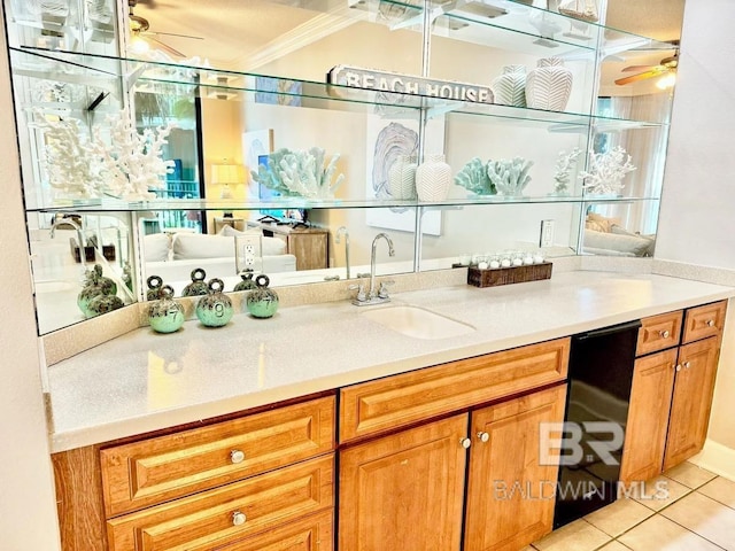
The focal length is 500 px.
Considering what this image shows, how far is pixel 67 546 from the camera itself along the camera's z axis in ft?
3.35

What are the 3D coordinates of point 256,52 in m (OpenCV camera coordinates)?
(-0.49, -0.99, 2.20)

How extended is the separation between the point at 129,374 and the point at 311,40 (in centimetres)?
184

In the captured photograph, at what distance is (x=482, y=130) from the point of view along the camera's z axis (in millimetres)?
2609

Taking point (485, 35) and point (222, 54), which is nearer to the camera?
point (222, 54)

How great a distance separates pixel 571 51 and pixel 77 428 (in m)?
2.85

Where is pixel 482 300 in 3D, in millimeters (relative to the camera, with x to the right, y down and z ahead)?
(495, 106, 2131)

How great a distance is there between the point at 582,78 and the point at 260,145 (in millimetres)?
1876

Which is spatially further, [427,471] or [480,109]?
[480,109]

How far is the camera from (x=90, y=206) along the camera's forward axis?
1395 millimetres

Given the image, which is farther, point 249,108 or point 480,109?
point 480,109

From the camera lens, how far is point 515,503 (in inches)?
69.6

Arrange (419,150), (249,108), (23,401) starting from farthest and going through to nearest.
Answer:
(419,150) → (249,108) → (23,401)

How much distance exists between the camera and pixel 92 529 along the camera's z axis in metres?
1.04

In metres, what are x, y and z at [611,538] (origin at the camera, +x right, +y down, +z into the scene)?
(1.00, 1.08, 2.04)

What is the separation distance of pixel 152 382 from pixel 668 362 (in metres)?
2.10

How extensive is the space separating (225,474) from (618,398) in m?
1.57

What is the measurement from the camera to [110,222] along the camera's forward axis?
160 centimetres

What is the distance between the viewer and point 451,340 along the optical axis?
5.08ft

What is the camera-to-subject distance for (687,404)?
2.36 metres

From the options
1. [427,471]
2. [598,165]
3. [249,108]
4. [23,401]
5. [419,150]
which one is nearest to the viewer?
[23,401]

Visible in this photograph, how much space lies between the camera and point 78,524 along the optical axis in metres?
1.02

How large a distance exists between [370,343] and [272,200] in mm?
708
